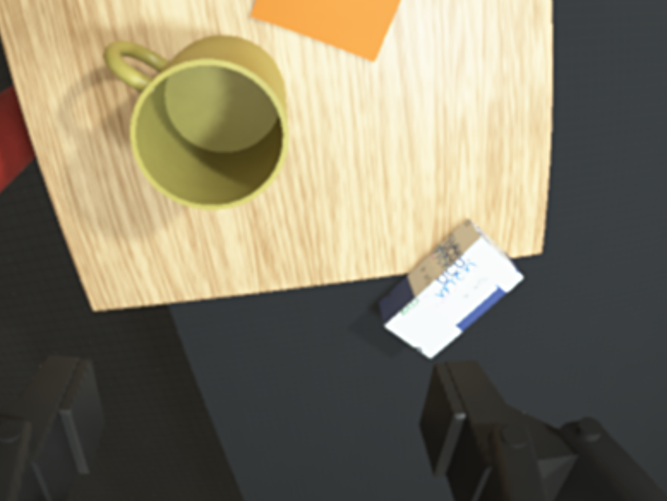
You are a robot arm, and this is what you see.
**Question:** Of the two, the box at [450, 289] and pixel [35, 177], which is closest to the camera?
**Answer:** the box at [450, 289]

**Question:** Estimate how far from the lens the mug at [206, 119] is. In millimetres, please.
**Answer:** 368 mm

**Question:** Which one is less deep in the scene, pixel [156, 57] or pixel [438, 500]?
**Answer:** pixel [156, 57]

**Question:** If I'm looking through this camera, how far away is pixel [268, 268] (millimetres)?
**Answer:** 441 mm

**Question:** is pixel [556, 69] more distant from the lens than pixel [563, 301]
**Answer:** no

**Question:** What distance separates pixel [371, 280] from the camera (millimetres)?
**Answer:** 456 mm

